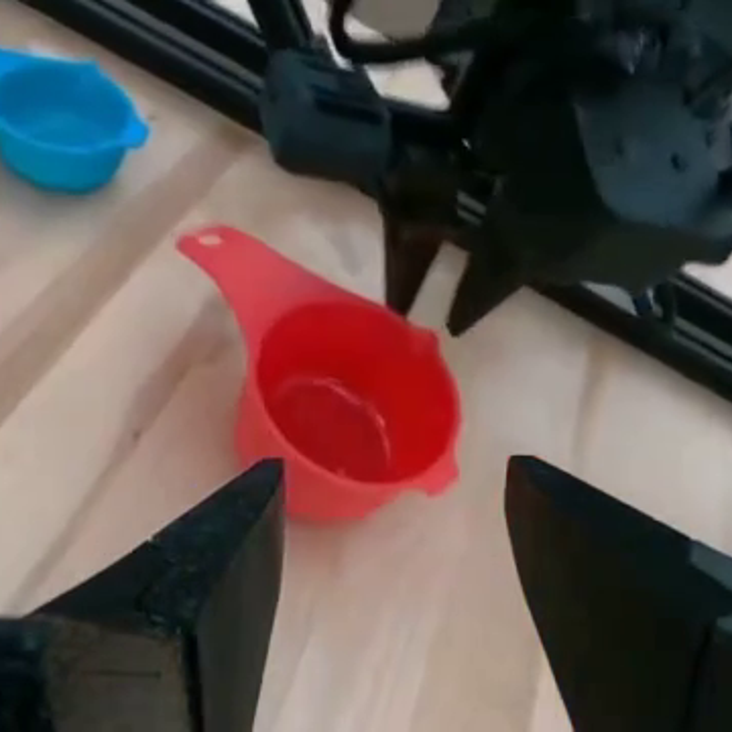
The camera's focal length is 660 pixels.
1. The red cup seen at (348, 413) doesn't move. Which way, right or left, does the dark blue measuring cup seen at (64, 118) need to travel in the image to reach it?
Right.
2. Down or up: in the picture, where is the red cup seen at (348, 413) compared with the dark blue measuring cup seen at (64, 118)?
Down.
